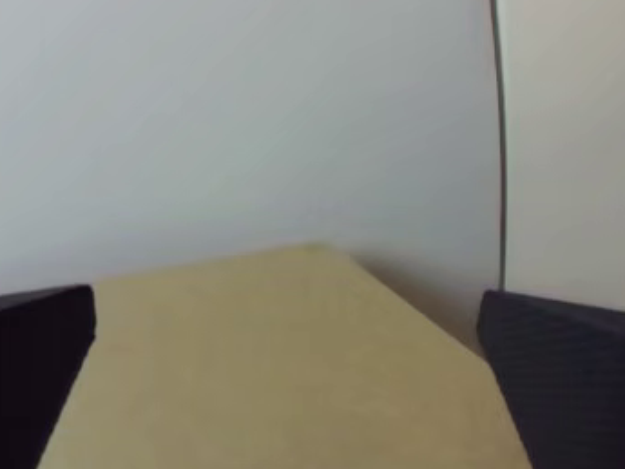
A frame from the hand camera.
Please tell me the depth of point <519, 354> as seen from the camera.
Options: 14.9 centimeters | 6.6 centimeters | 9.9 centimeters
9.9 centimeters

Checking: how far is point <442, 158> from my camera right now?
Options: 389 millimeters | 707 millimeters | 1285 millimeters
707 millimeters

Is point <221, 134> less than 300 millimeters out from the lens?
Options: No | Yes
No

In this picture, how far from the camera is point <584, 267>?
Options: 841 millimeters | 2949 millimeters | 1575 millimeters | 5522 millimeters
841 millimeters

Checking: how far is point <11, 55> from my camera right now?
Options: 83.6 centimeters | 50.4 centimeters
50.4 centimeters

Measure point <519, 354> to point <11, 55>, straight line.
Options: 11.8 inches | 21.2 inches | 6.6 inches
21.2 inches

